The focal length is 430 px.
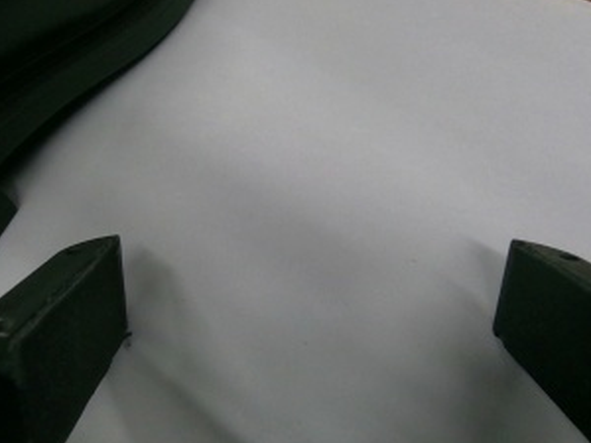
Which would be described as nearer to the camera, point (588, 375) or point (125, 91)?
point (588, 375)

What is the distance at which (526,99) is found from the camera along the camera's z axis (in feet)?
0.491

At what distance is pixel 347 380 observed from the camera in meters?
0.112

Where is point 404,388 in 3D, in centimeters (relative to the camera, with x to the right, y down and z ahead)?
(2.8, 4.3, 11.2)

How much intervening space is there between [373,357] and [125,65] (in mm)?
126

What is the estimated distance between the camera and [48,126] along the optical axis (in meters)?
0.138

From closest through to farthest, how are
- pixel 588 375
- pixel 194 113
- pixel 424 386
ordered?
pixel 588 375 < pixel 424 386 < pixel 194 113

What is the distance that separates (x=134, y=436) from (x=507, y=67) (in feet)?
0.540

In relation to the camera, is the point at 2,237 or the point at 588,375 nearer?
the point at 588,375

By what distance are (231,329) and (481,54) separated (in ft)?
0.425

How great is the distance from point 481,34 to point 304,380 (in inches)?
5.42

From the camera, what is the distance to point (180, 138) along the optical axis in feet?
0.458

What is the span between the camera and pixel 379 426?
0.355ft

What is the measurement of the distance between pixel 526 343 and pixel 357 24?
126 mm

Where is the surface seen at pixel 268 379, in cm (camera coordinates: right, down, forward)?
(-0.7, 4.1, 11.1)

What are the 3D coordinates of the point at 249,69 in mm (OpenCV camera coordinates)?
(-17, -54, 152)

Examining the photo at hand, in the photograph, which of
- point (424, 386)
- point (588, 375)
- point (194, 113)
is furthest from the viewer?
point (194, 113)

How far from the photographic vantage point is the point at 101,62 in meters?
0.131

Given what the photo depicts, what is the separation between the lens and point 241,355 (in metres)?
0.114

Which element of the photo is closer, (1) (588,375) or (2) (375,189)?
(1) (588,375)

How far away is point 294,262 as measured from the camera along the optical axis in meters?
0.124

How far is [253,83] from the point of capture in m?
0.150

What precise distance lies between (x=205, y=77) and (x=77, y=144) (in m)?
0.049
